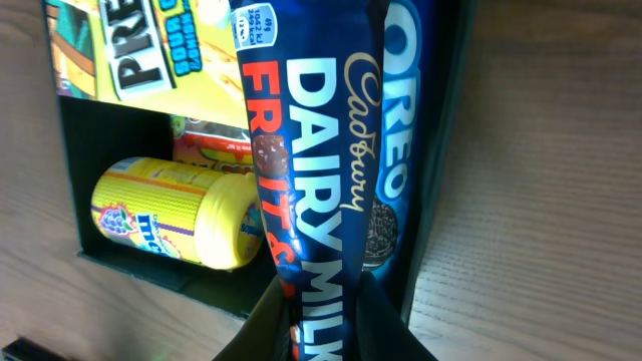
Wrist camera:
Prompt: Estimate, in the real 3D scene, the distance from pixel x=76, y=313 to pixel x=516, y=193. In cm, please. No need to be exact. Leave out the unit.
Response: 46

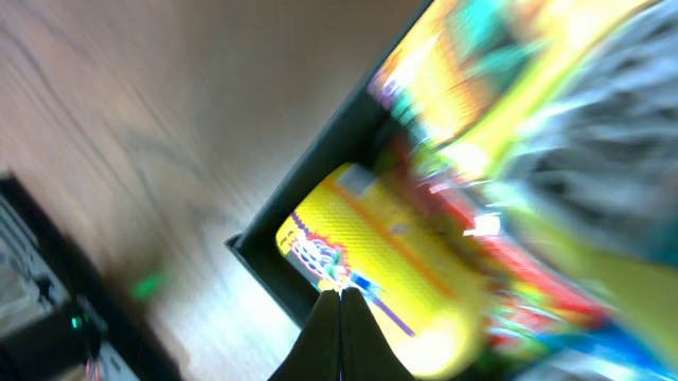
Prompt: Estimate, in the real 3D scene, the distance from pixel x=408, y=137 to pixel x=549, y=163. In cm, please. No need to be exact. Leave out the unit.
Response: 8

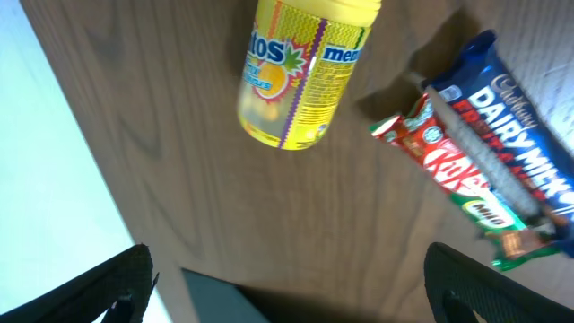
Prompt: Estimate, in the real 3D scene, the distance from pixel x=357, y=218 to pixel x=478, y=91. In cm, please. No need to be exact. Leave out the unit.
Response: 13

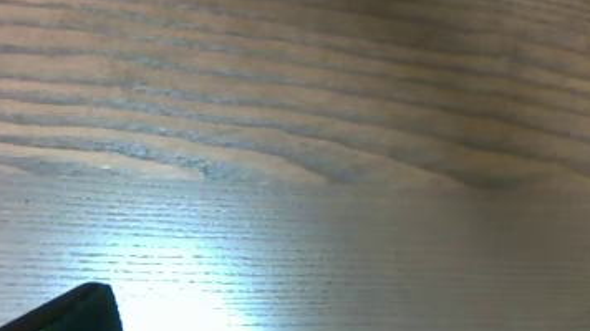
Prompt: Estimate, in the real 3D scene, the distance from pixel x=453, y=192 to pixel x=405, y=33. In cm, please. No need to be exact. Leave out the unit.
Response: 9

